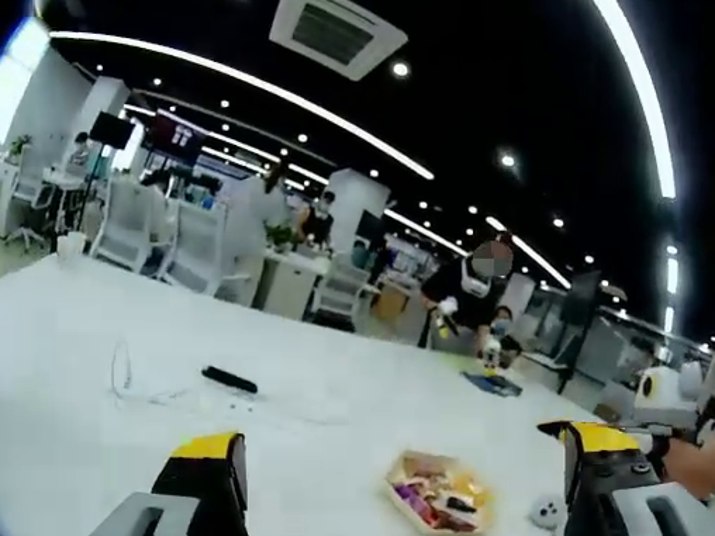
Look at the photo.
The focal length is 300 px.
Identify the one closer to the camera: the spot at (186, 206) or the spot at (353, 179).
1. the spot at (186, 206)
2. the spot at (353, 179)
1
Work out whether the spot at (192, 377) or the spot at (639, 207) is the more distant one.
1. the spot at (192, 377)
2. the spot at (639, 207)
2
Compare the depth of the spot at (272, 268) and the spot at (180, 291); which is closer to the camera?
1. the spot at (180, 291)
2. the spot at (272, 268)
1
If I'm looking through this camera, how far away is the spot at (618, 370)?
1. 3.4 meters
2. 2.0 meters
1
